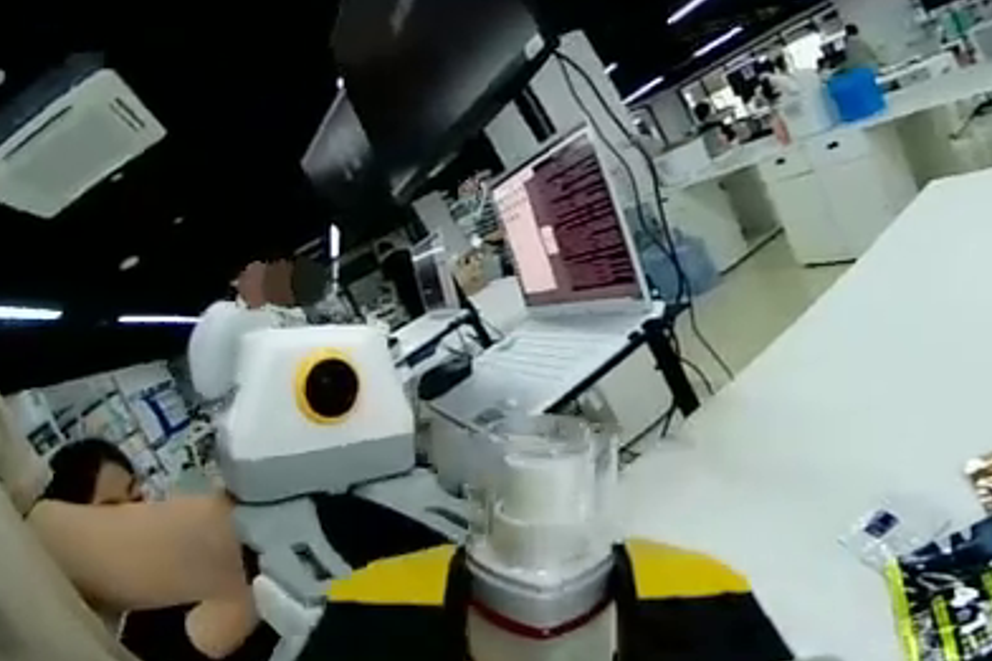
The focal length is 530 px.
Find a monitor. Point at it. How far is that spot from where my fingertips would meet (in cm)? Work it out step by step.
Where the fingertips would meet: at (587, 527), depth ≈ 12.8 cm
Monitor: at (563, 224), depth ≈ 71.9 cm
Forward = object depth - fingertip depth = 71.9 - 12.8 = 59.1 cm
Right of the fingertips ≈ 1.6 cm
Down from the fingertips ≈ -17.2 cm
Straight-line distance = √(forward² + right² + down²) = √(59.1² + 1.6² + (-17.2)²) = 61.6 cm
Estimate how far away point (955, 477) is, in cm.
29.2
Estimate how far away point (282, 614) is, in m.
0.123
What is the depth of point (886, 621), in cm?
23.0
